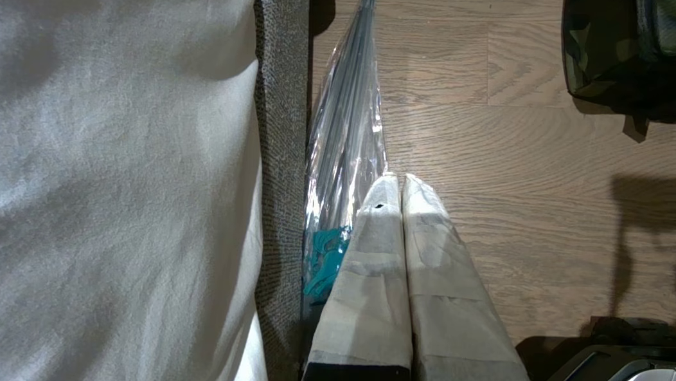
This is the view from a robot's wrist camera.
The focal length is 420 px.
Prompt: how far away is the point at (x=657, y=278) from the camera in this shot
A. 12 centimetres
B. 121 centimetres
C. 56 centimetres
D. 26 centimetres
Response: C

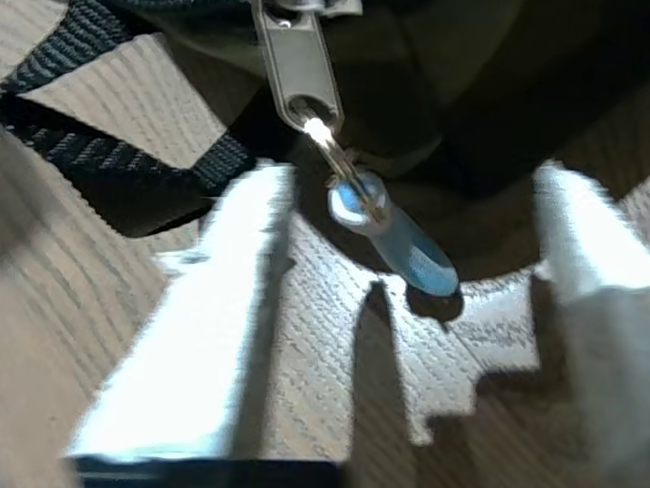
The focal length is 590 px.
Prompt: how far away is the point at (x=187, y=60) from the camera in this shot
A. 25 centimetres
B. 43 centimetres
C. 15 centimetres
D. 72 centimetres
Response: A

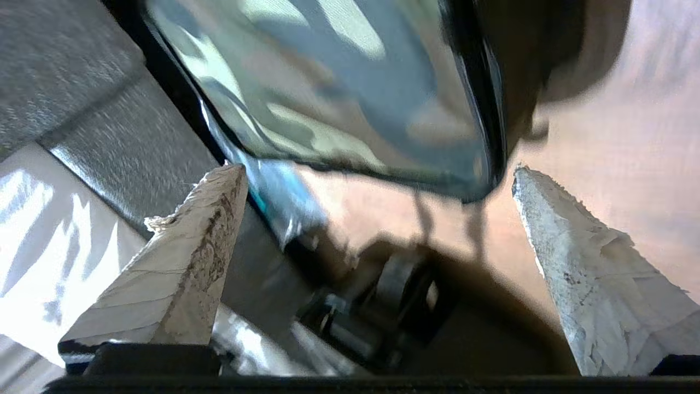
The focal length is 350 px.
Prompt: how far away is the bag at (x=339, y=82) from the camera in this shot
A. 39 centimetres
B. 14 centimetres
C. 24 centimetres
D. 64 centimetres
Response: C

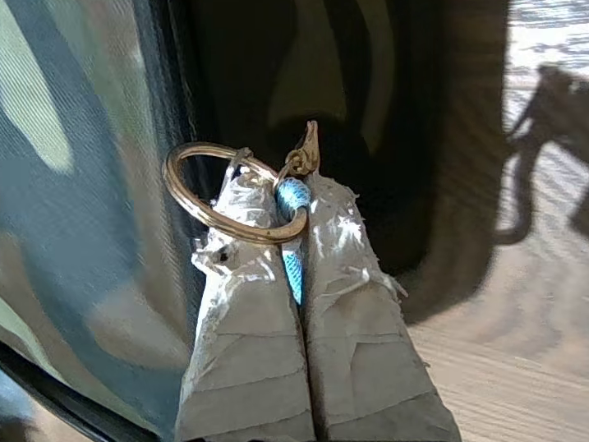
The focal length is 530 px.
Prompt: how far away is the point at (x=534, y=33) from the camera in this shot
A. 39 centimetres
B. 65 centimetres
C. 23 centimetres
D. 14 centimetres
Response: C

